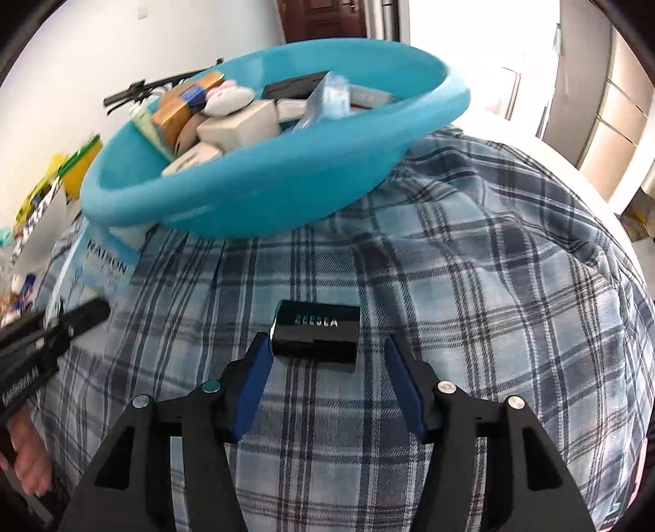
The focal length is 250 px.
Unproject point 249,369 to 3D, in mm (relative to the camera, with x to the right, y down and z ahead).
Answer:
(-29, 36, 87)

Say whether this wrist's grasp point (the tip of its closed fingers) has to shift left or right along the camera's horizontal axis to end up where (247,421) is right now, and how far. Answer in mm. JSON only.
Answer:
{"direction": "left", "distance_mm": 28}

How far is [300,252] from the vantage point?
17.3cm

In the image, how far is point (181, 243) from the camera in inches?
7.49

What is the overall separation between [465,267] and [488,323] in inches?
1.38

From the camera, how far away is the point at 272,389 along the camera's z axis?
0.13 meters

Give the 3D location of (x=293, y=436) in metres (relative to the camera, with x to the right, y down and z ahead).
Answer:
(-0.017, 0.086, 0.113)

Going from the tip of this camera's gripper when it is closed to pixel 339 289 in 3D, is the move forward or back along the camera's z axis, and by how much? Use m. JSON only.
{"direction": "forward", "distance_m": 0.026}

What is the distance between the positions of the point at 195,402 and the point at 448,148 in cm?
24.9

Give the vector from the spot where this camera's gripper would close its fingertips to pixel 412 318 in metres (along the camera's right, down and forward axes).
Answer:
(0.046, -0.012, 0.002)

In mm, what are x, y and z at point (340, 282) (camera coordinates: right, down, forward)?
(9, 5, 158)

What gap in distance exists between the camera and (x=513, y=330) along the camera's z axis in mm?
112

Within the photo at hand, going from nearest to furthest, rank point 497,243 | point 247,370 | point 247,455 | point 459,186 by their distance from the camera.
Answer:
point 247,370 → point 247,455 → point 497,243 → point 459,186

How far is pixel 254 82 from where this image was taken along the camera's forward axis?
0.870 feet

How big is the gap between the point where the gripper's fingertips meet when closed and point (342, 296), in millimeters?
34

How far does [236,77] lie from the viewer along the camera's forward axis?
252 millimetres

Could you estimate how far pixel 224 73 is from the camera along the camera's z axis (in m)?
0.24

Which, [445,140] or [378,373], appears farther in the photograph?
[445,140]

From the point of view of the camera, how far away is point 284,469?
0.10 metres

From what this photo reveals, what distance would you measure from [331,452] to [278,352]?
0.200 ft

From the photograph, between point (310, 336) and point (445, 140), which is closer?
point (310, 336)

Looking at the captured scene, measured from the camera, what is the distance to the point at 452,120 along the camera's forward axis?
0.299 feet

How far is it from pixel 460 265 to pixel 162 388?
20.4cm

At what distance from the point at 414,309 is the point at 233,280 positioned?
4.70 inches

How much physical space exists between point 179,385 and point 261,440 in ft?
0.22

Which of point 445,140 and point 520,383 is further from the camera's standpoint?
point 445,140

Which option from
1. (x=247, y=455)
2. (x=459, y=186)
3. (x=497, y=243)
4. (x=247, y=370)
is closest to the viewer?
(x=247, y=370)
